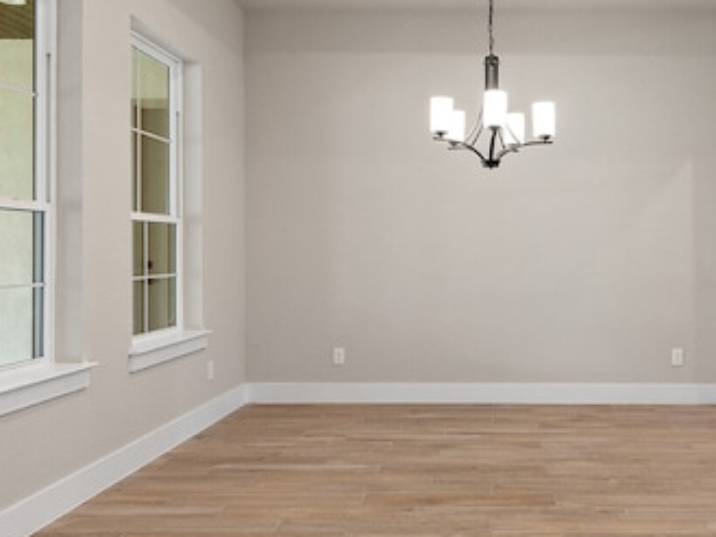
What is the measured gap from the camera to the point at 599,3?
5404mm

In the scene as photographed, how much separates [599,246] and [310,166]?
7.31 ft

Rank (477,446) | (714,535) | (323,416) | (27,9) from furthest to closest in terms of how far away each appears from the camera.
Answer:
(323,416) > (477,446) > (27,9) > (714,535)

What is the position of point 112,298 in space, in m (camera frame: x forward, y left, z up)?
(4.01, 1.15, -0.14)

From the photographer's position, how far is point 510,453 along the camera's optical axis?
14.2 ft

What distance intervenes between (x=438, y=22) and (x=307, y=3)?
943 millimetres

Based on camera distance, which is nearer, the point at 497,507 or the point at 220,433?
the point at 497,507

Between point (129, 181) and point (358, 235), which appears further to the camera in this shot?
point (358, 235)

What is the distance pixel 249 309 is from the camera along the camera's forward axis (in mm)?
6077

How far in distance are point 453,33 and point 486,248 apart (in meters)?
1.60

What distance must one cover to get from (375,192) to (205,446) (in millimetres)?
2219

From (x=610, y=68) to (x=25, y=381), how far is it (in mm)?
4335

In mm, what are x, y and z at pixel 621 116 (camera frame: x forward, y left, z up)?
(5609, -1938, 1123)

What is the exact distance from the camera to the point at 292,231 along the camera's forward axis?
6.02 meters

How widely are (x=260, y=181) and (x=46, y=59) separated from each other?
2454 millimetres

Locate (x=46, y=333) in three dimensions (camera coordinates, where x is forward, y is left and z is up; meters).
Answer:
(3.68, 1.32, -0.28)

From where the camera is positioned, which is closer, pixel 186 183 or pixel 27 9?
pixel 27 9

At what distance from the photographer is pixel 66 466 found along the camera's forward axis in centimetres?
360

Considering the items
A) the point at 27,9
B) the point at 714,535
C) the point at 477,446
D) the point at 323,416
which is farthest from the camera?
the point at 323,416

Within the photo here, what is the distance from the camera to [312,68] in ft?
19.6

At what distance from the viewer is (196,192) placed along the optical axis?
5237 mm

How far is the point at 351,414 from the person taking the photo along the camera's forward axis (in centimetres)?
555

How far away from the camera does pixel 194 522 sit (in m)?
3.39
